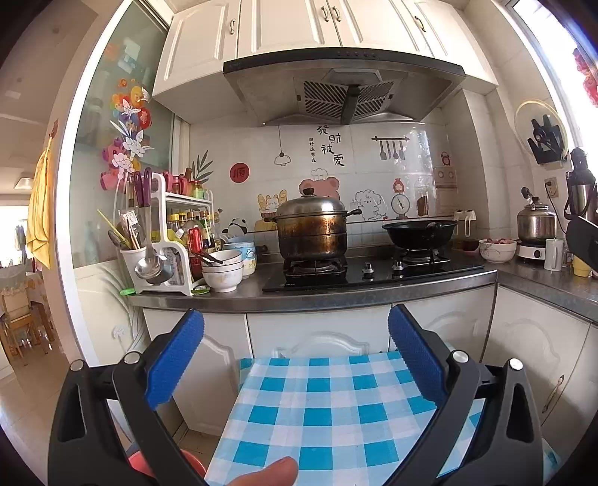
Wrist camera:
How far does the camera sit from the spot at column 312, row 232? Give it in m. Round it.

0.73

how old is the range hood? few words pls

can't tell from the photo

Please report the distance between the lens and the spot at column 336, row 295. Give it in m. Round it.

0.56

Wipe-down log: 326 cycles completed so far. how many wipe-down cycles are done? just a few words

326 cycles

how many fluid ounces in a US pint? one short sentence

A US pint is 16 US fluid ounces.

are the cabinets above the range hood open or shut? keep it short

all shut

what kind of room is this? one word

Kitchen

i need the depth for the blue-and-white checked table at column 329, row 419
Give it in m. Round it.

0.36

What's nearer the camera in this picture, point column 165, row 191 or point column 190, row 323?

point column 190, row 323

